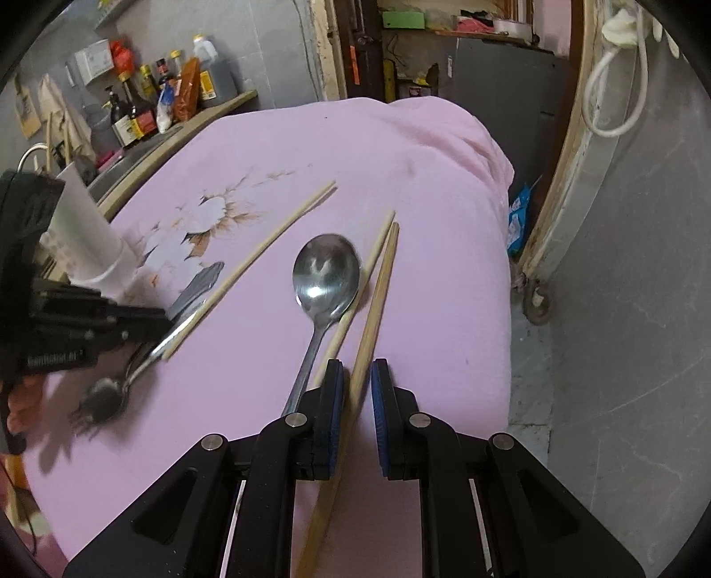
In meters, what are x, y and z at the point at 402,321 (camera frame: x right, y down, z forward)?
(0.026, 0.013, 0.142)

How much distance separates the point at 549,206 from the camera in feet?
2.34

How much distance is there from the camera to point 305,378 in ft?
0.43

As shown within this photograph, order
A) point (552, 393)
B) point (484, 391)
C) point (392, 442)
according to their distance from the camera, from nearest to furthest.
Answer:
1. point (392, 442)
2. point (484, 391)
3. point (552, 393)

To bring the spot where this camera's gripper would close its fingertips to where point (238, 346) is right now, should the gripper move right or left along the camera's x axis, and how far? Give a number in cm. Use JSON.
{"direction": "left", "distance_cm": 6.8}

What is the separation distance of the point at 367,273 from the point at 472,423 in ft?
0.33

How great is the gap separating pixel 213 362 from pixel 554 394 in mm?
1008

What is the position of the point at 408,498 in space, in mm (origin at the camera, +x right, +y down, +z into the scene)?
(24, 88, 94)

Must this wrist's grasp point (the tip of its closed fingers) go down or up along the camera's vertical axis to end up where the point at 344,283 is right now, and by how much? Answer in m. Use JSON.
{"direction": "up", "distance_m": 0.043}

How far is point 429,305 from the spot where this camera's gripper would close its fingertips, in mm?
54

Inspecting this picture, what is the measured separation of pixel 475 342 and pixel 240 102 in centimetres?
80.1

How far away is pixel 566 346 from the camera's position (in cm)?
70.3

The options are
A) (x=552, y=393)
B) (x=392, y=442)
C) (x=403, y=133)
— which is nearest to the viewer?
(x=392, y=442)

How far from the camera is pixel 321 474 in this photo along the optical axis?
0.209 feet

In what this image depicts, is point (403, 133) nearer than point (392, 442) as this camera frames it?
No

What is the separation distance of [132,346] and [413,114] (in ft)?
1.22

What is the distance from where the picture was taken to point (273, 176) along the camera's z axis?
0.25 m

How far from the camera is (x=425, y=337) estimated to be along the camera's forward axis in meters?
0.14

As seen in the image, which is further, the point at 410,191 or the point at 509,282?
the point at 410,191

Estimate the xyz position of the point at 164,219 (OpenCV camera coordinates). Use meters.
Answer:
(-0.209, -0.086, 0.243)

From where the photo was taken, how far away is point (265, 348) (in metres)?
0.14

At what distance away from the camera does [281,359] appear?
140 millimetres

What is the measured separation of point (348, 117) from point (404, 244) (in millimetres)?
242

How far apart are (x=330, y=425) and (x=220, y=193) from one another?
0.26 metres

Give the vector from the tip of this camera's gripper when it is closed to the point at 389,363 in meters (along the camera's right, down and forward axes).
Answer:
(0.017, -0.004, 0.001)

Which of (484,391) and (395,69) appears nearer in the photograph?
(484,391)

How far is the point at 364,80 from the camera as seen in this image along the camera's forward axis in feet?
3.28
